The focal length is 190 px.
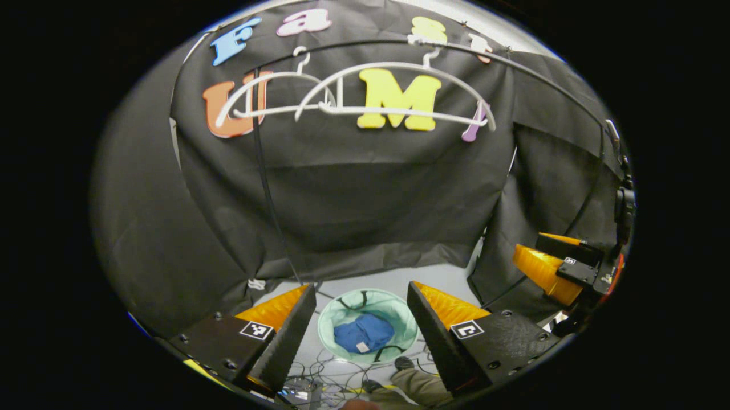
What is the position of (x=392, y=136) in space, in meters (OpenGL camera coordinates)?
(0.111, 0.329, -0.663)

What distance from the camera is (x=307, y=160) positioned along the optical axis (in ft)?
2.08

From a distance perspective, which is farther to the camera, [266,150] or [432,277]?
[432,277]

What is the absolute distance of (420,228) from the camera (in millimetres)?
974

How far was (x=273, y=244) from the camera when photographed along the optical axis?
0.87 meters

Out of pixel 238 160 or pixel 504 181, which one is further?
pixel 504 181

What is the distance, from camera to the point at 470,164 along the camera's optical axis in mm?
767

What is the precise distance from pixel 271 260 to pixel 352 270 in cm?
49.9

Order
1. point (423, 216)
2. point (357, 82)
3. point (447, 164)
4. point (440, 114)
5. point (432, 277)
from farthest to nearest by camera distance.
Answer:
point (432, 277)
point (423, 216)
point (447, 164)
point (440, 114)
point (357, 82)

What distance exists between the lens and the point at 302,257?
0.95 metres

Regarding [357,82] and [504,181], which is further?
[504,181]

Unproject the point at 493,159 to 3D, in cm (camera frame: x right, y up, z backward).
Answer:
(67.7, 29.6, -74.7)

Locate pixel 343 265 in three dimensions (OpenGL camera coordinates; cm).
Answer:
(-12.7, -38.5, -105.6)

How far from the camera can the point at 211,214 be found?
0.63m

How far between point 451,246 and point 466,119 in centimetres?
81.5

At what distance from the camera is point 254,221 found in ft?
2.44

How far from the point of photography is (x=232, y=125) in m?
0.45

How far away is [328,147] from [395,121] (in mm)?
284

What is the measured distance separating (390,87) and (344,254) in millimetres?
964

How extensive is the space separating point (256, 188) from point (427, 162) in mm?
746

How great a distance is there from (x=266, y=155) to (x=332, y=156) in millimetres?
255

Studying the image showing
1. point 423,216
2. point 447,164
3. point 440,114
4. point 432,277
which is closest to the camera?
point 440,114

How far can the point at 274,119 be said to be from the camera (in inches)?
19.85
